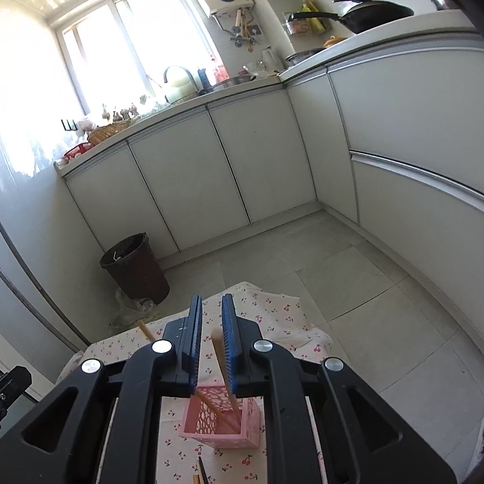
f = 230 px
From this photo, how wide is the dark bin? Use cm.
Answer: 21.1
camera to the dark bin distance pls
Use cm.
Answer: 92.5
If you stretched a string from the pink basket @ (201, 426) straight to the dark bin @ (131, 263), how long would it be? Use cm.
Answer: 78.5
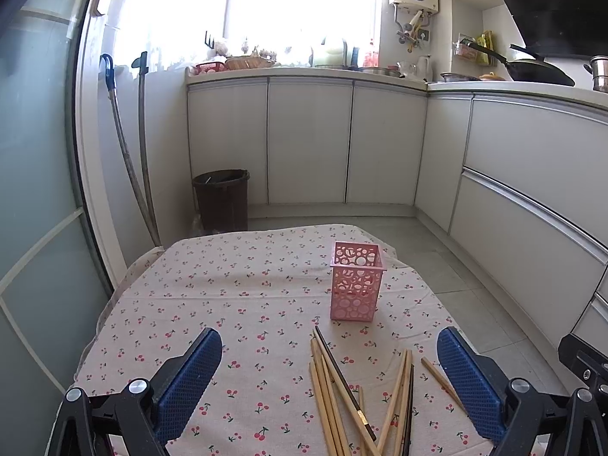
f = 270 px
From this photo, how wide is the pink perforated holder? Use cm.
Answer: 6.8
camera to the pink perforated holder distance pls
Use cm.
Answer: 35.8
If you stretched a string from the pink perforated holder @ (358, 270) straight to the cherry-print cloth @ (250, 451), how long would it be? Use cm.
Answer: 26.5
